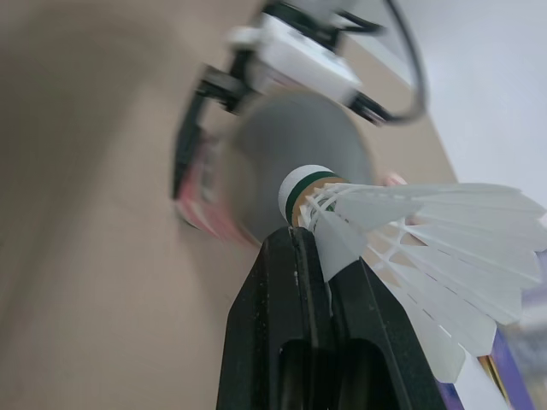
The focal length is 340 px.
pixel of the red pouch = not in the image
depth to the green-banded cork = 10.1 centimeters
